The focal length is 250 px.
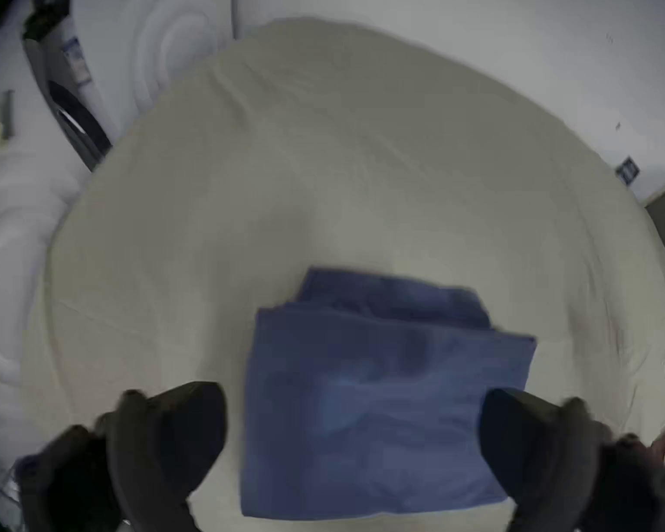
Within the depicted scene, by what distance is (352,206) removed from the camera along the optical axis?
0.776ft

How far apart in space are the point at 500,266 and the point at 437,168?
140 millimetres

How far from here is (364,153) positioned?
264 mm

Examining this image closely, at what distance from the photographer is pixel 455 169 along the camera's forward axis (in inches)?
10.96

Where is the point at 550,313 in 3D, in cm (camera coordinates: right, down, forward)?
(26.7, 5.7, 21.8)

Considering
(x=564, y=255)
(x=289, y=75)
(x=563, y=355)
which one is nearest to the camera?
(x=563, y=355)

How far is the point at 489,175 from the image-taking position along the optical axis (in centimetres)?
28.6

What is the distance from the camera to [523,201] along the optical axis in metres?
0.279

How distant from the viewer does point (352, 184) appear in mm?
245

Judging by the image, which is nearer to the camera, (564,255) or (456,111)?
(564,255)

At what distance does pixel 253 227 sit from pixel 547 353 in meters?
0.352

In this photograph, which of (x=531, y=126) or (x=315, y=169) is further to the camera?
(x=531, y=126)

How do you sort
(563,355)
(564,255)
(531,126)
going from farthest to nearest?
1. (531,126)
2. (564,255)
3. (563,355)

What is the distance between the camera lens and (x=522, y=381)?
186 mm

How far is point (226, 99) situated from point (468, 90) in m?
0.496

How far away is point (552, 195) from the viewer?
30.4cm

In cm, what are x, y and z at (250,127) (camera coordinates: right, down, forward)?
(-10.4, -17.2, 26.6)

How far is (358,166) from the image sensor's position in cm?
25.5

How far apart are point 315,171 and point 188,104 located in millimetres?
251

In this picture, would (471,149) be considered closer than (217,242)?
No

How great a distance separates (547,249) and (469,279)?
16.5 cm

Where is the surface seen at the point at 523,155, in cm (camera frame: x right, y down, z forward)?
(34.7, -21.1, 33.3)

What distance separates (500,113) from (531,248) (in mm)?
369
